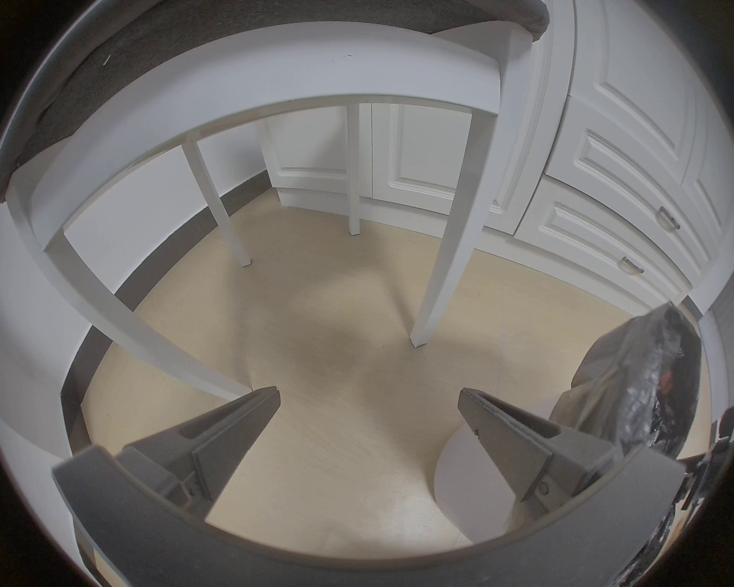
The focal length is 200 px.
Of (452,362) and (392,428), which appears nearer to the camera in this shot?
(392,428)

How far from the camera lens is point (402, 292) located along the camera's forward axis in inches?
17.16

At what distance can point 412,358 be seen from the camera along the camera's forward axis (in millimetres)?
344

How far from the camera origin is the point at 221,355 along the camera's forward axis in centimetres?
34.5

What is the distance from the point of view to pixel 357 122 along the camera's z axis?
1.091ft

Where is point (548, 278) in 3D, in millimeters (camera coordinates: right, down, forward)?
(539, -46, 459)

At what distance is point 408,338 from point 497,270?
1.091 ft

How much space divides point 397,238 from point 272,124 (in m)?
0.520

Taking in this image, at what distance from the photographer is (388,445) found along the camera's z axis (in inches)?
10.15

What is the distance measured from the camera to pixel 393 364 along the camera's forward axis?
0.339m

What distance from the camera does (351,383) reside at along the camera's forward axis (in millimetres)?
319

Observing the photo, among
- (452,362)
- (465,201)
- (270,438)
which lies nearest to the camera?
(465,201)

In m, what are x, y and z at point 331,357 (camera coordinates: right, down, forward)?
(-0.065, 0.116, 0.348)

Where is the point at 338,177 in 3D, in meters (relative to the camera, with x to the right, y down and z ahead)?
(-0.083, -0.337, 0.521)

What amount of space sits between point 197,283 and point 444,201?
28.47 inches

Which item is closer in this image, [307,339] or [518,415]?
[518,415]

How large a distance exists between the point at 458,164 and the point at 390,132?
0.175 m

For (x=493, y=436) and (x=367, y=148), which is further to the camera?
(x=367, y=148)

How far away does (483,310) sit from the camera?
15.83 inches

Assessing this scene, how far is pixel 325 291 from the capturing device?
44.2cm

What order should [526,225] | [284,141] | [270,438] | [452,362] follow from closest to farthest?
[270,438] → [452,362] → [526,225] → [284,141]

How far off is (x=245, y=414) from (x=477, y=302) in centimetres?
46.5

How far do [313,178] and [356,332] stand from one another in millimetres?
486
